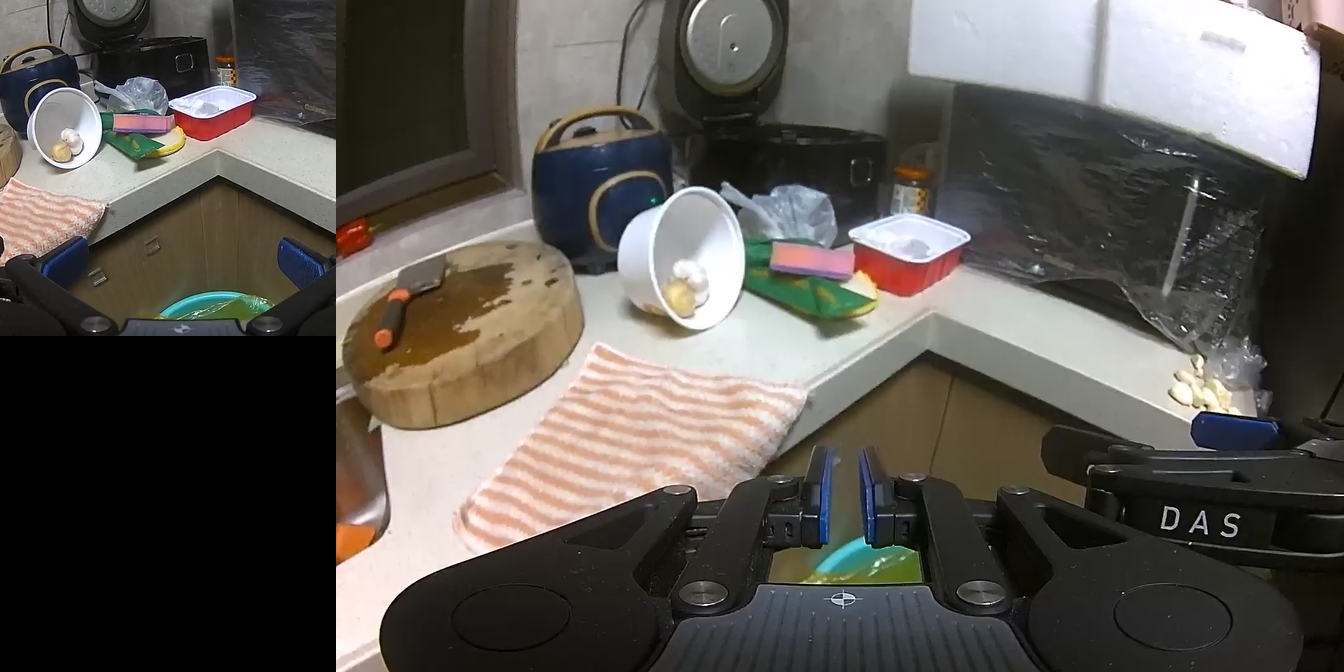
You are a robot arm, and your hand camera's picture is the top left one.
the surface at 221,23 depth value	0.747 m
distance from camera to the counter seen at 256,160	0.466 m
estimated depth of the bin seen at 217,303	0.624 m
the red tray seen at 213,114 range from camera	0.529 m
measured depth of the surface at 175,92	0.660 m
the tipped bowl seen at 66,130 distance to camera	0.549 m
